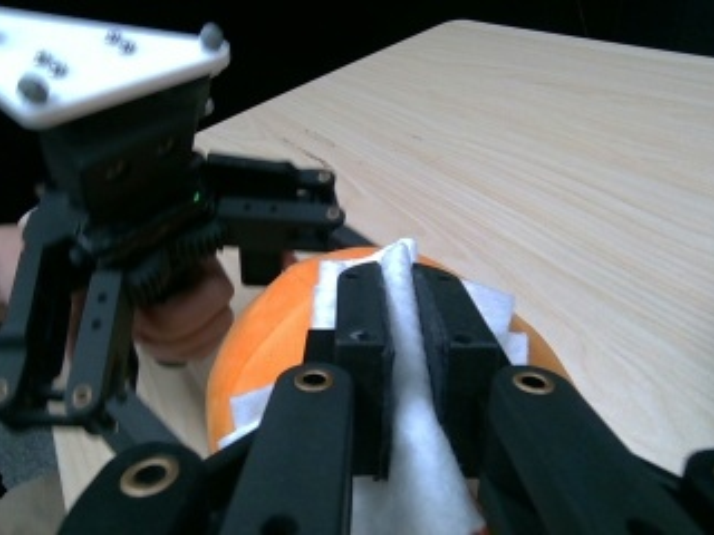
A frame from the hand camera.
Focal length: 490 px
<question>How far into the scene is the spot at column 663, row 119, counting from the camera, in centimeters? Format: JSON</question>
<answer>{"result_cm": 38.8}</answer>
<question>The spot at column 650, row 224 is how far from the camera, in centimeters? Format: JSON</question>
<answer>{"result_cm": 30.2}</answer>
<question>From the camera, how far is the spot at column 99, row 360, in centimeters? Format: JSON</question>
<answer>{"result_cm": 14.1}</answer>
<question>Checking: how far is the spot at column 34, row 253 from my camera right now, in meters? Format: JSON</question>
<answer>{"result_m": 0.160}</answer>
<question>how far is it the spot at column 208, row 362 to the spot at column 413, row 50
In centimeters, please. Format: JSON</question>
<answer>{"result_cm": 49.2}</answer>
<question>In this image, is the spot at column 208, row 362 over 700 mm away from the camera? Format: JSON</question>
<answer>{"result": false}</answer>
